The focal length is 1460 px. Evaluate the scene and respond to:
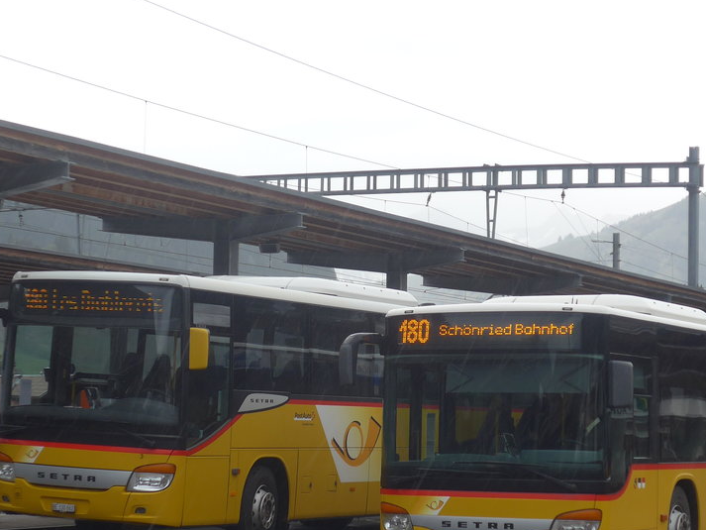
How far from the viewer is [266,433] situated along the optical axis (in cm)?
1715

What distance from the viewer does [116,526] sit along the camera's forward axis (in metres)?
18.0

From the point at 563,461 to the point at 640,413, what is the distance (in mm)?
1082

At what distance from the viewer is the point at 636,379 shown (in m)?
13.9

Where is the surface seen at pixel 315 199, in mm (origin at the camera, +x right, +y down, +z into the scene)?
(-631, -1097, 24629)

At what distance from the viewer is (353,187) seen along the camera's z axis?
46140 mm

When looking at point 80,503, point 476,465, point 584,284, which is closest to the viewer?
point 476,465

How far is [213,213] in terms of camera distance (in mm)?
25211

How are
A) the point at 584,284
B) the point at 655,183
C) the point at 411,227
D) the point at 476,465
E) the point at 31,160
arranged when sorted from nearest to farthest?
the point at 476,465 < the point at 31,160 < the point at 411,227 < the point at 584,284 < the point at 655,183

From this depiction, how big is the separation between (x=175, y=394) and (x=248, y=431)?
4.14 ft

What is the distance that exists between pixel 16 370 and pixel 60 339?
82 cm

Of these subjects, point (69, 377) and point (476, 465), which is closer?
point (476, 465)

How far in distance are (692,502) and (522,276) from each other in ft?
66.6

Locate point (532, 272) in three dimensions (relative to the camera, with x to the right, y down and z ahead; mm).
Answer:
(4226, 186, 34364)

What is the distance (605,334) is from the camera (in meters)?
13.5

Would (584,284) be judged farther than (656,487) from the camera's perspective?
Yes

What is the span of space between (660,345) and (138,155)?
29.1ft

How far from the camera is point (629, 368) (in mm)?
13346

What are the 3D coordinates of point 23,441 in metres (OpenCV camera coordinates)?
(-3.71, 1.99, 16.48)

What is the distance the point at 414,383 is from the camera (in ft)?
46.8

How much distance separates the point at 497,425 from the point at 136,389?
14.5 ft

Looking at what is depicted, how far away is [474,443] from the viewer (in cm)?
1370

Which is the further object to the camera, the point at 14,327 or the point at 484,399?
the point at 14,327
